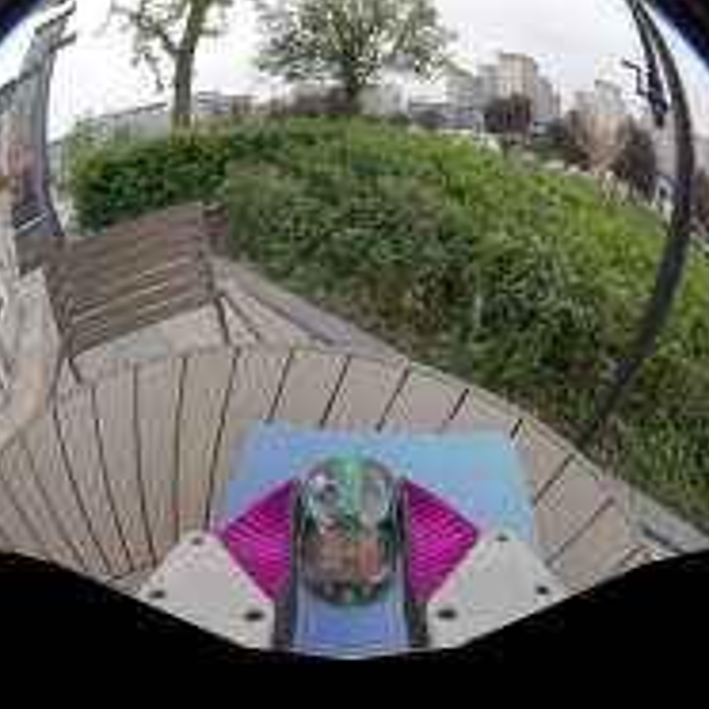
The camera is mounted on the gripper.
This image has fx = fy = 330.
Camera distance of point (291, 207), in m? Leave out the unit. 1.998
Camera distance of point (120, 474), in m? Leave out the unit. 0.249
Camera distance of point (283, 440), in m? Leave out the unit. 0.298
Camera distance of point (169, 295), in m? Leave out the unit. 0.759
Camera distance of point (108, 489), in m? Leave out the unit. 0.233
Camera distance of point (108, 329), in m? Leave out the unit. 0.681
